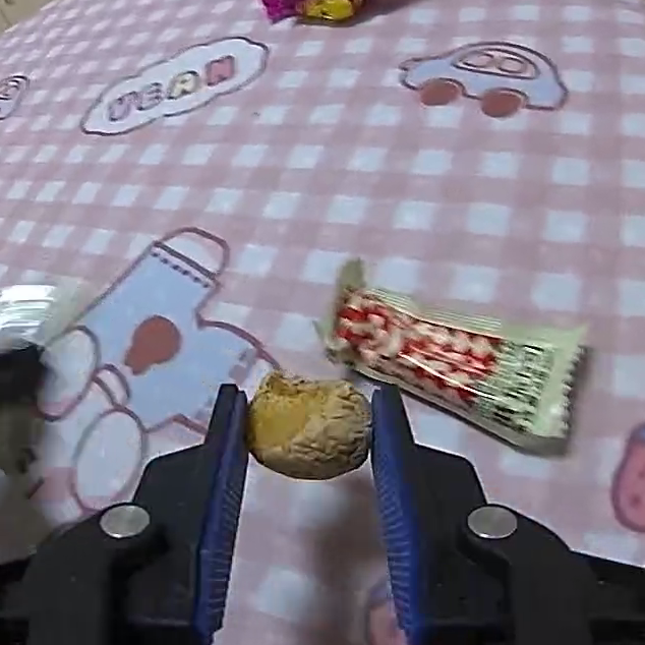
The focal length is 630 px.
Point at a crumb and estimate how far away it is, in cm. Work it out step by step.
Position in the image: (307, 425)
Opposite edges: (301, 480), (316, 379)
Size in pixels = √((316 − 301)² + (480 − 379)²) = 102 px
Real size ≈ 2.0 cm
Distance = focal length × real size ÷ size in pixels = 630 × 2.0 ÷ 102 = 12.4 cm
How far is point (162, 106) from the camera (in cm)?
28.3
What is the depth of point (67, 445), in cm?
17.7
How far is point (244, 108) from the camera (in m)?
0.263
